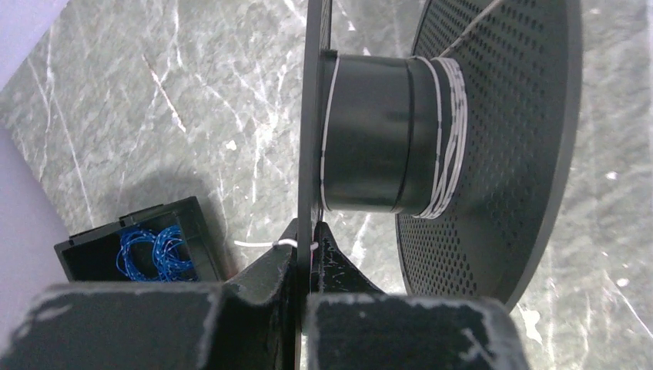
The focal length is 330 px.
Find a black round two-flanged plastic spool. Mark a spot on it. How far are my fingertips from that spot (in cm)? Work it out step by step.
Where the fingertips would meet: pixel (312, 226), depth: about 14.9 cm
Black round two-flanged plastic spool: pixel (470, 252), depth: about 13.0 cm
Forward = object depth - fingertip depth = 13.0 - 14.9 = -1.9 cm
Right of the fingertips: about 6.3 cm
Down from the fingertips: about 0.8 cm
Straight-line distance = sqrt(forward^2 + right^2 + down^2) = sqrt((-1.9)^2 + 6.3^2 + 0.8^2) = 6.6 cm
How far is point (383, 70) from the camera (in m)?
0.143
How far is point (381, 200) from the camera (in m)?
0.157
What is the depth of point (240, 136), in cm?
37.6
